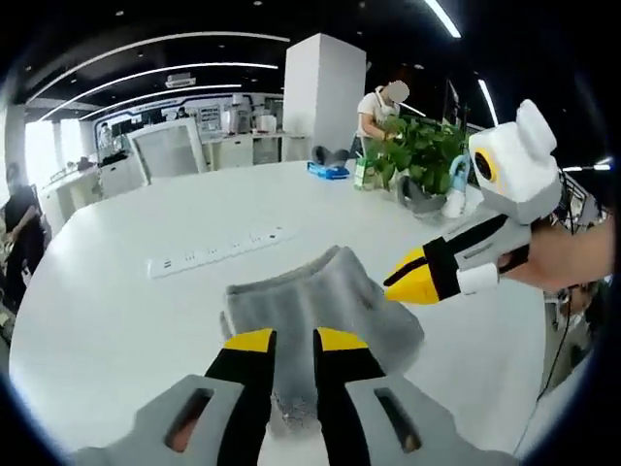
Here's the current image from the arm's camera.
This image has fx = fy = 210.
Query: Please tell me the depth of the spot at (344, 140) as seen from the camera. Use m.
Result: 3.263
Query: What's the range from the camera to the spot at (179, 170) in m?
Result: 0.904
Query: What depth does the camera see the spot at (411, 294) at in m?
Result: 0.140
Query: Please tell me the depth of the spot at (251, 101) as seen from the camera. Use m.
Result: 5.401
Query: Okay, the spot at (143, 303) versus the spot at (381, 153): which one's closer to the camera?
Result: spot at (143, 303)
Query: From the camera, how far is the spot at (194, 125) in m?
Result: 0.725
